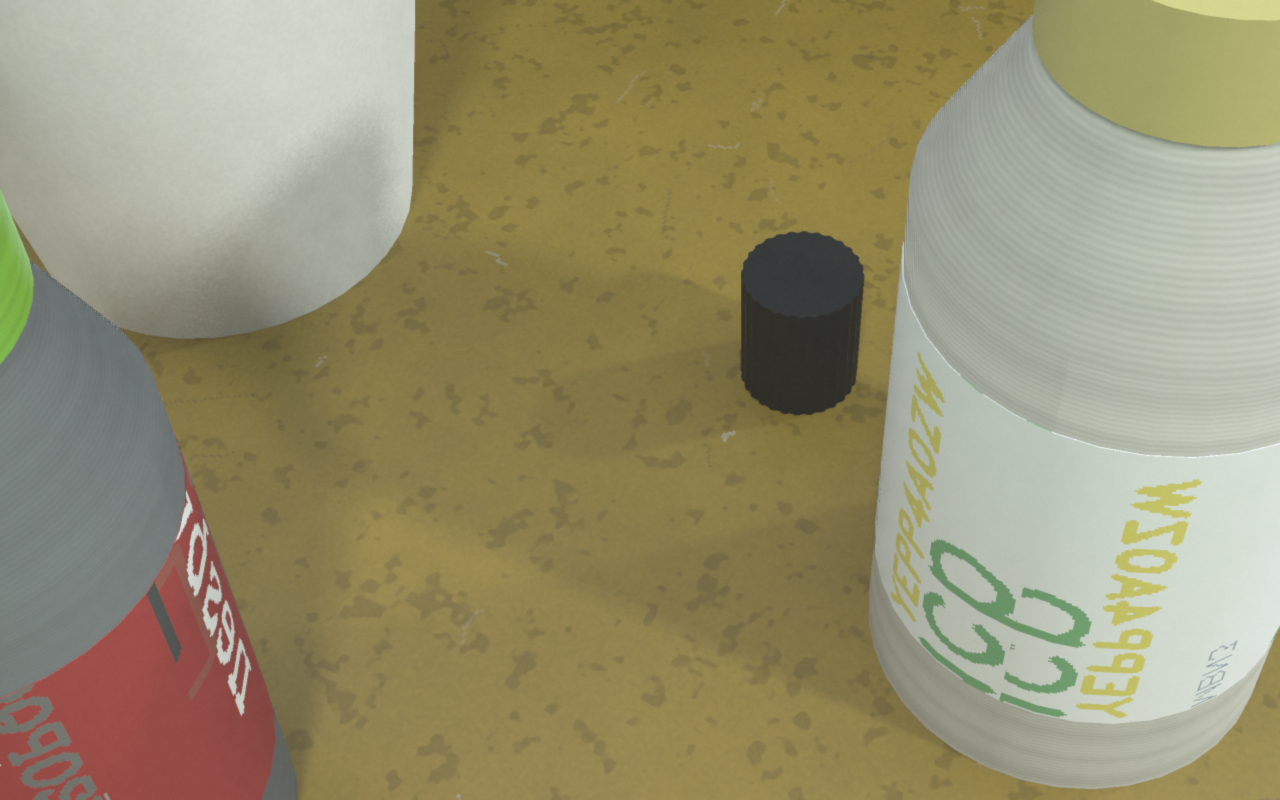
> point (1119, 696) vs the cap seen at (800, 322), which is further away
cap seen at (800, 322)
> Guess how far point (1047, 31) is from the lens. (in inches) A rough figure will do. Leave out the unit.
6
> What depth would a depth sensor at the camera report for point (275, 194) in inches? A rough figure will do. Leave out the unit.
10
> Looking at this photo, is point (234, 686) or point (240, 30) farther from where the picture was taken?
point (240, 30)
